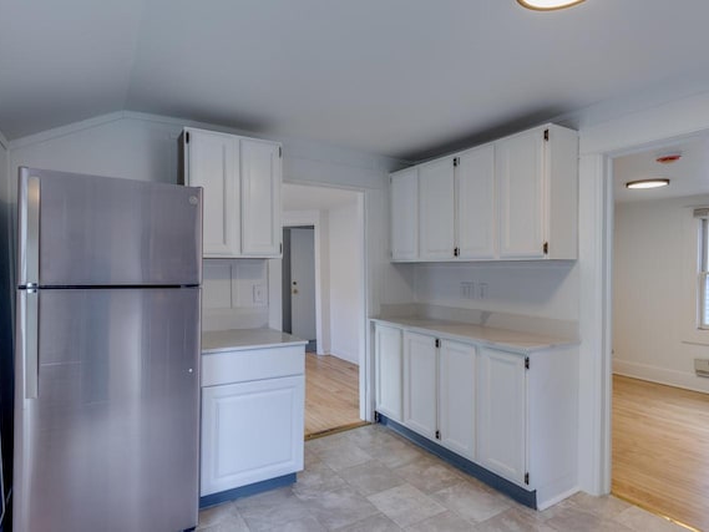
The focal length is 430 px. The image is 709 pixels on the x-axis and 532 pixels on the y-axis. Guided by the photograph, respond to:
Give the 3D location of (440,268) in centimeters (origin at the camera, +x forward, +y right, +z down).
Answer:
(358, 71, 2)

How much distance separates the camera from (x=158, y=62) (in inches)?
75.9

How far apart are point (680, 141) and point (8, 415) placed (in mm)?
3672

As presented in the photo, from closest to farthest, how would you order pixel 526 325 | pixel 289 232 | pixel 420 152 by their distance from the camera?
pixel 526 325, pixel 420 152, pixel 289 232

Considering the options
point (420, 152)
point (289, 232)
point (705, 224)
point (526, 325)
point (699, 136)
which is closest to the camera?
point (699, 136)

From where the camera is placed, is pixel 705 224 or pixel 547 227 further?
pixel 705 224

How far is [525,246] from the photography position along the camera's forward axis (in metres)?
2.52

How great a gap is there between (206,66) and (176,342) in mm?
1274

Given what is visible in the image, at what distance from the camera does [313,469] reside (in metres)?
2.78

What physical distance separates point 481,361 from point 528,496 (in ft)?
2.43

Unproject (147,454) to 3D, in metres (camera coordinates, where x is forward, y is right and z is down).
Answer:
(1.91, -0.92, 0.84)

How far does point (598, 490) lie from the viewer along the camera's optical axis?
8.11 feet

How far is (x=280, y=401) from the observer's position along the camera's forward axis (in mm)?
2484

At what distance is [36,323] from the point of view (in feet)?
5.49

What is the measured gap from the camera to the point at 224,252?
254cm

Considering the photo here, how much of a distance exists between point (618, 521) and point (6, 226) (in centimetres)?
353

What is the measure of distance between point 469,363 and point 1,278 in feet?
8.45

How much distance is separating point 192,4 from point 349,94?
978mm

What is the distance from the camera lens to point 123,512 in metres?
1.85

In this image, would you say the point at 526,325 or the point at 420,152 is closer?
the point at 526,325

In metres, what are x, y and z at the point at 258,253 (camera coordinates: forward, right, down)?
(2.65, -0.59, -0.08)

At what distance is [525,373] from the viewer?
232 cm

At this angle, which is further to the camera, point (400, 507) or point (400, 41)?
point (400, 507)
